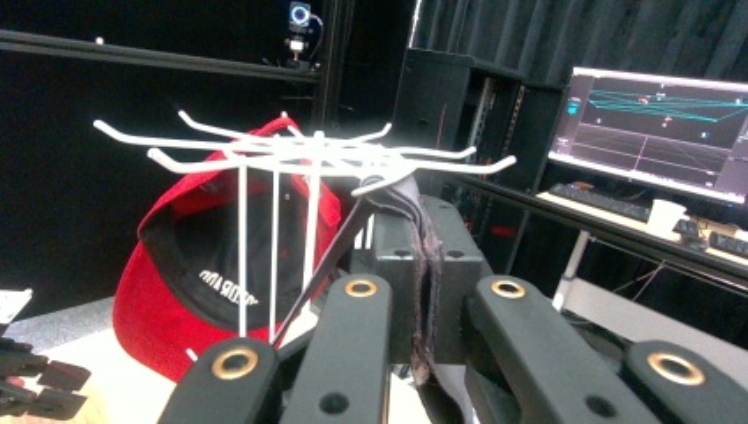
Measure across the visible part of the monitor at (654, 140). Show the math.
True span ~ 35.3 cm
Edges: (645, 183), (670, 76)
Span in pixels = sqrt((670 - 645)**2 + (183 - 76)**2) = 110 px
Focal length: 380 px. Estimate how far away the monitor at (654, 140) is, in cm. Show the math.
Depth = focal length * true span / span in pixels = 380 * 35.3 / 110 = 121.9 cm
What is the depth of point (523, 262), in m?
2.130
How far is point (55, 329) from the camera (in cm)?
123.4
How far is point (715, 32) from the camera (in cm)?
146.9
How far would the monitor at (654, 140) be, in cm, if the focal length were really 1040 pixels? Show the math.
Depth = focal length * true span / span in pixels = 1040 * 35.3 / 110 = 333.7 cm
